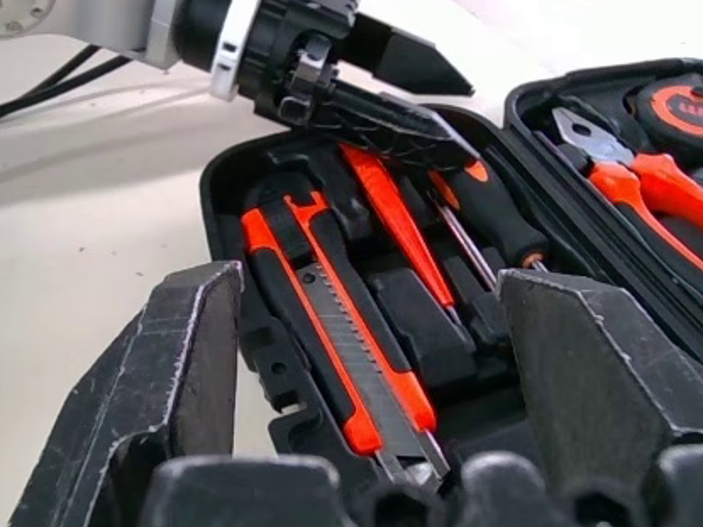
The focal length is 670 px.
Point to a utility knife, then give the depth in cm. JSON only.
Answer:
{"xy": [344, 339], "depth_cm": 23.6}

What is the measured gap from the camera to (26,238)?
1.015 feet

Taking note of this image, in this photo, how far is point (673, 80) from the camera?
35.3cm

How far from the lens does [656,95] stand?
0.338 metres

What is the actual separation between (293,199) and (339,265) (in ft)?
0.141

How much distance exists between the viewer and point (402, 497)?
62 mm

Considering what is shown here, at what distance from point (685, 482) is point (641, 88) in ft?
1.077

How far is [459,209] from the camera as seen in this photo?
0.285m

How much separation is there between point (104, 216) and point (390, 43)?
16.1 centimetres

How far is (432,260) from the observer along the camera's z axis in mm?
265

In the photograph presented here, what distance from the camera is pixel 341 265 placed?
259 millimetres

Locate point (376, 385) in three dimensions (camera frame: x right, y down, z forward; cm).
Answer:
(0.8, 4.1, 22.3)

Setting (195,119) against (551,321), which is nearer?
(551,321)

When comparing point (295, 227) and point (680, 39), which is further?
point (680, 39)

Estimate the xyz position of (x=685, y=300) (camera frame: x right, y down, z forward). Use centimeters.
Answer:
(11.9, 1.3, 24.2)

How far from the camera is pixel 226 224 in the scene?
285mm

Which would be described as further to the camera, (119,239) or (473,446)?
(119,239)

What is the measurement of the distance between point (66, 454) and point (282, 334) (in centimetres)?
17.5
